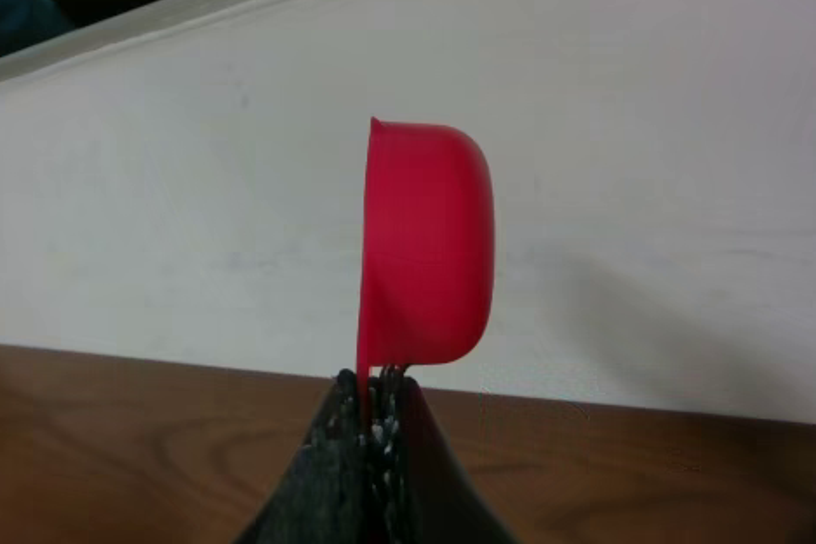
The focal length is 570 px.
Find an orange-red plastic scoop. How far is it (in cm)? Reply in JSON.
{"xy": [427, 284], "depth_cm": 9.3}
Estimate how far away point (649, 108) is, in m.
0.321
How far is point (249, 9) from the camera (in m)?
0.383
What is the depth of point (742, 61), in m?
0.291
